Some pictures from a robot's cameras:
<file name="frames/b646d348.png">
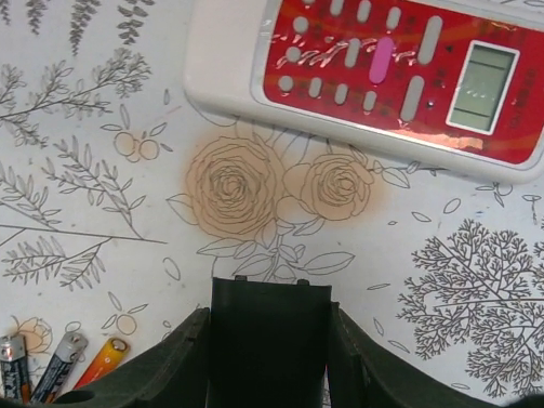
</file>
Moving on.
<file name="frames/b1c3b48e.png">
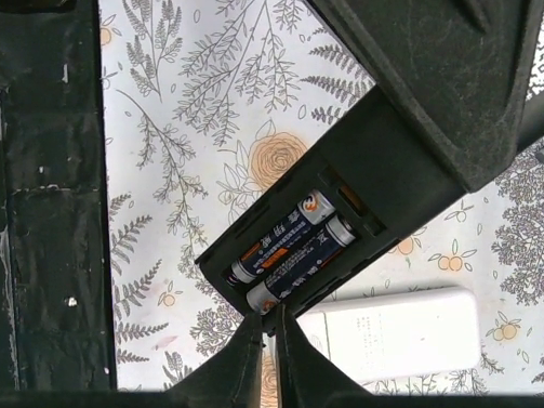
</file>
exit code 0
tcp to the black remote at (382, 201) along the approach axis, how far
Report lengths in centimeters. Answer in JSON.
{"estimate_cm": 0.7}
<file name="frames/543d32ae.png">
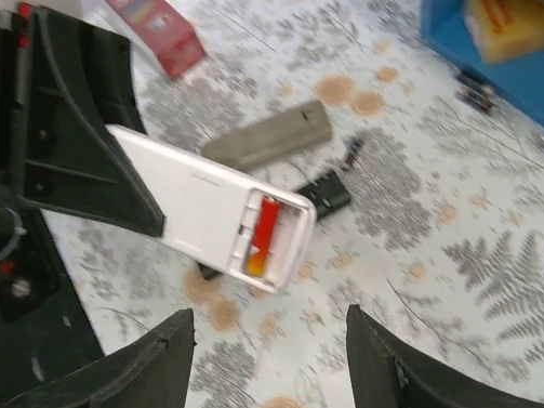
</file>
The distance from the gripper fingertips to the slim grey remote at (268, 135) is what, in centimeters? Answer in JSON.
{"estimate_cm": 29.9}
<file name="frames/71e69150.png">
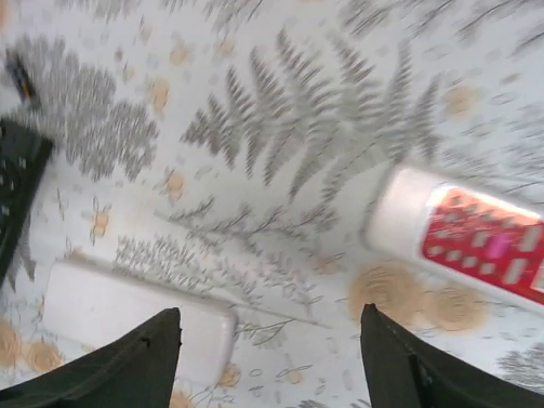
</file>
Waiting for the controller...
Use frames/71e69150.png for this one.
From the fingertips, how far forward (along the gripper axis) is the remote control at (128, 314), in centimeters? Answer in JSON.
{"estimate_cm": 7.2}
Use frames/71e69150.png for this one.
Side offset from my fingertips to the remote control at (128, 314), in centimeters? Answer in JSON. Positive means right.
{"right_cm": -9.5}
